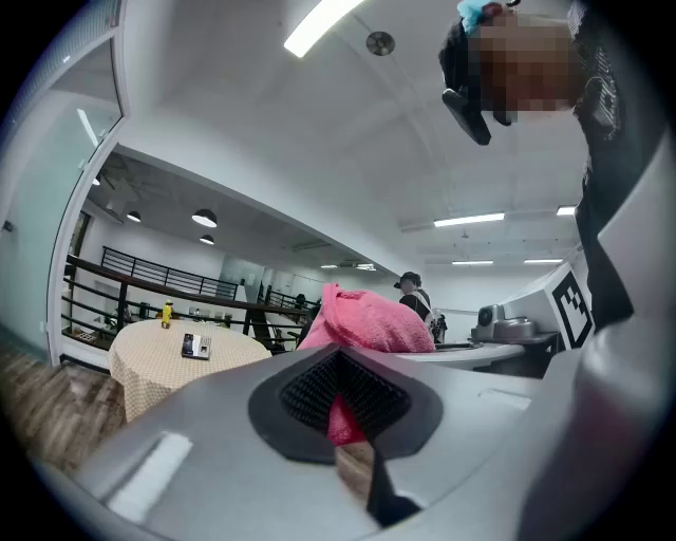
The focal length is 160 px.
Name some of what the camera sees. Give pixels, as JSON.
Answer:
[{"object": "beige cloth", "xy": [158, 365]}]

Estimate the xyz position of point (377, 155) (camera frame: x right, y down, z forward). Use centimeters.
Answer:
(77.0, -222.3, 269.7)

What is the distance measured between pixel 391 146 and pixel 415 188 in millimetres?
1210

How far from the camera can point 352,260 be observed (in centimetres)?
805.7

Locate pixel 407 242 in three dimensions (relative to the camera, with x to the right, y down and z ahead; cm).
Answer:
(234.4, -91.7, 514.7)

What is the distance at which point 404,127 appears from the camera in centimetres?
201.6

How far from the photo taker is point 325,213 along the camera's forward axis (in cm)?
267.1

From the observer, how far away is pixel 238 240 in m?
6.790

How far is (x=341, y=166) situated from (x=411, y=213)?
7.588 feet

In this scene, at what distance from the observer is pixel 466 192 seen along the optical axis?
2825 mm

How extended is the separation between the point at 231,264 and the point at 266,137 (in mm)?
7086

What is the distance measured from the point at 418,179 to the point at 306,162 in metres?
2.329

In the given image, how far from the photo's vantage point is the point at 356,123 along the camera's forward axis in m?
2.135

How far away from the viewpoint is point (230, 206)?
5.169m

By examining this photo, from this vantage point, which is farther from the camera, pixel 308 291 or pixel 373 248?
pixel 308 291

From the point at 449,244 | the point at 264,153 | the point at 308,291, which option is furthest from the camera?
the point at 308,291

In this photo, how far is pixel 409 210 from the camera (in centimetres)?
400.9

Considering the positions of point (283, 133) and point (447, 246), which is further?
point (447, 246)
